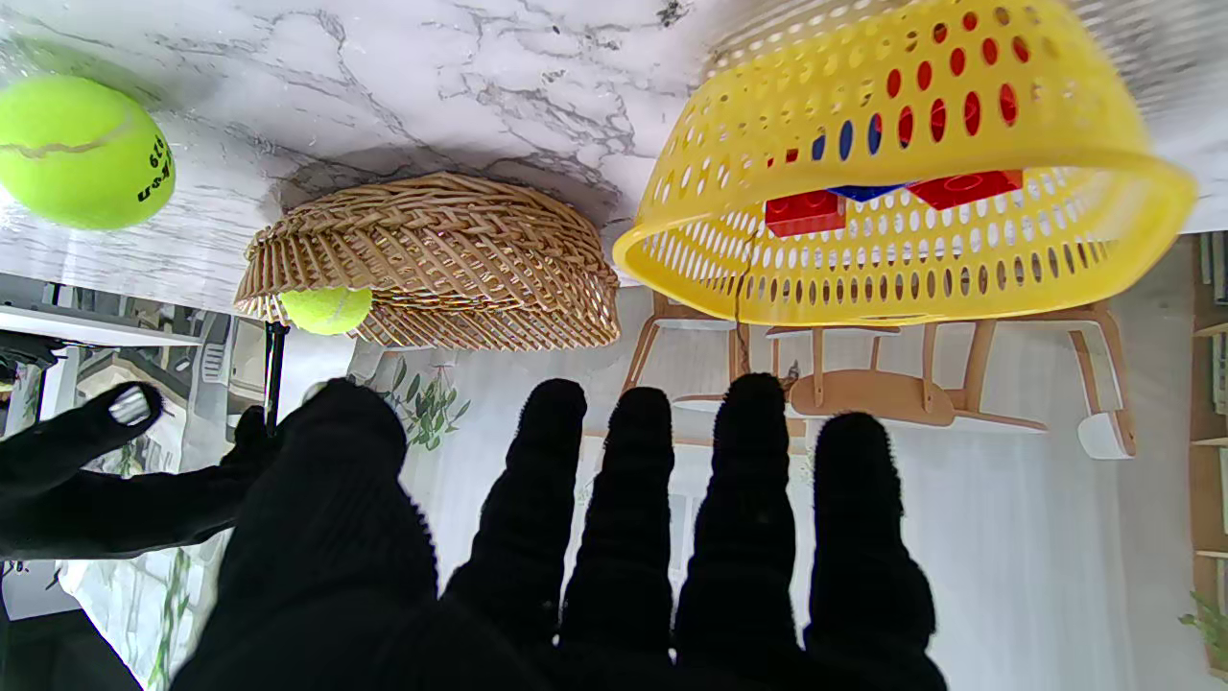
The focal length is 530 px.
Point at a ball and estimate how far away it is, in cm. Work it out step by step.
Location: (87, 164)
Edge pixels: (87, 80), (87, 227)
Size in pixels = 227 - 80 = 147 px
Actual size ≈ 6.1 cm
Distance from the camera = focal length · actual size / size in pixels = 530 · 6.1 / 147 = 22.0 cm
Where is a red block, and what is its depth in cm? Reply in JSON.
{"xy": [799, 214], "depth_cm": 23.5}
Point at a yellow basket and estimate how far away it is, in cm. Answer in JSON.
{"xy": [1033, 250], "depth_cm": 22.0}
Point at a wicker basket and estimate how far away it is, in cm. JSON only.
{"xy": [480, 265], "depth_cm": 27.7}
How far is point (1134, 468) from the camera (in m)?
0.547
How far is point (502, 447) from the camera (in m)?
0.864
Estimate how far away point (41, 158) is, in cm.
20.5
